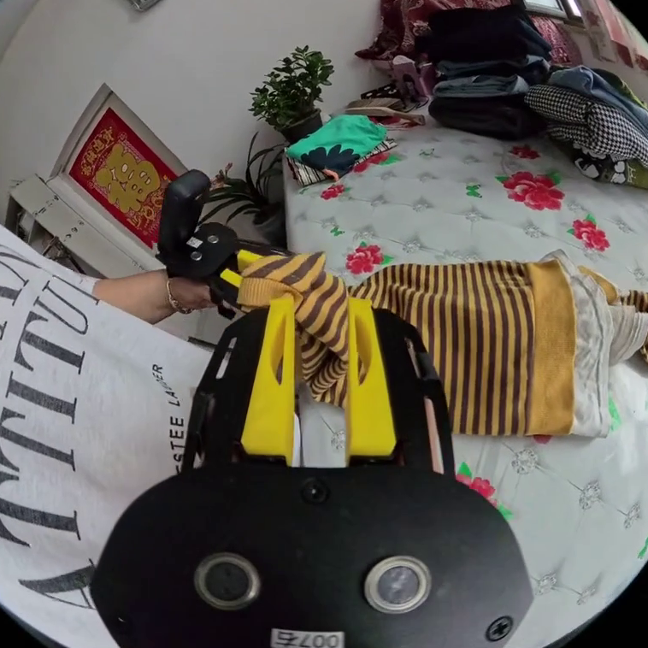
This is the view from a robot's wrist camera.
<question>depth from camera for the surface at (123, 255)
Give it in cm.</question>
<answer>159.8 centimetres.</answer>
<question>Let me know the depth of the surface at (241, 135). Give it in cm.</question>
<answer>108.3 centimetres.</answer>
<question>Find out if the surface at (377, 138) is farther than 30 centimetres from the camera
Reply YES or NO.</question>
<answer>YES.</answer>
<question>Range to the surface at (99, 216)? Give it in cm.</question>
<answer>128.1 centimetres.</answer>
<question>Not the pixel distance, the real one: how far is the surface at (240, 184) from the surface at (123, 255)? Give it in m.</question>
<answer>1.350 metres.</answer>
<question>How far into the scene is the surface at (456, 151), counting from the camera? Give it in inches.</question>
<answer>20.2 inches.</answer>
